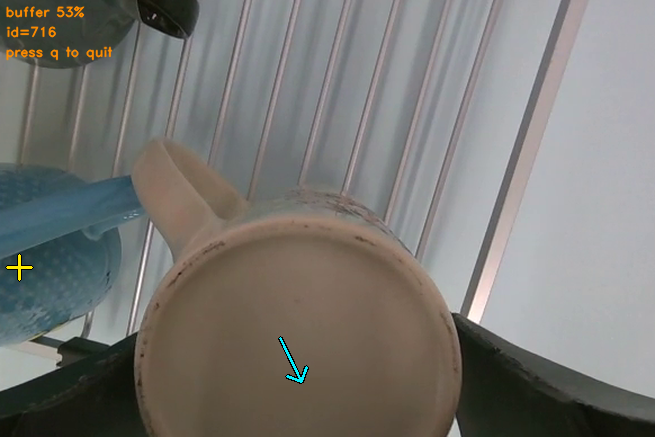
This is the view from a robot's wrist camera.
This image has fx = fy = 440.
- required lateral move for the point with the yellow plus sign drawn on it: Left
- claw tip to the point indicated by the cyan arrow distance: 4.5 cm
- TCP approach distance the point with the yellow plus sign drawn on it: 2.2 cm
